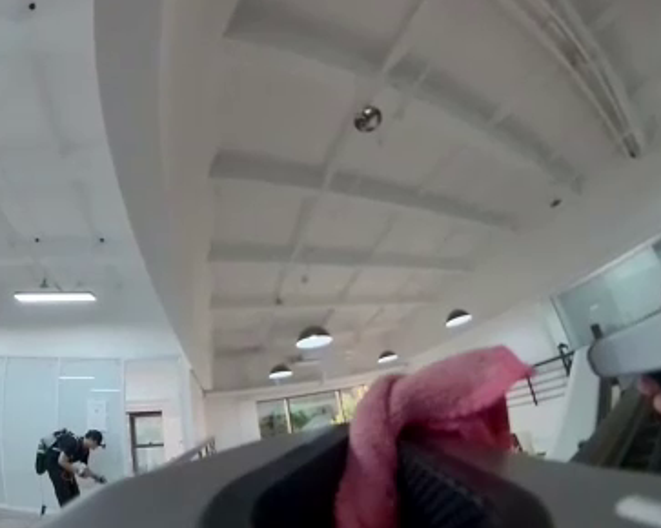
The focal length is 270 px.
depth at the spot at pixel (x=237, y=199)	3.32 m
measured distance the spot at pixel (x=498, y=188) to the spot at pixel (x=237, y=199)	3.86 m
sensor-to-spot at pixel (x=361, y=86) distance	2.16 m
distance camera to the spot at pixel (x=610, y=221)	3.25 m
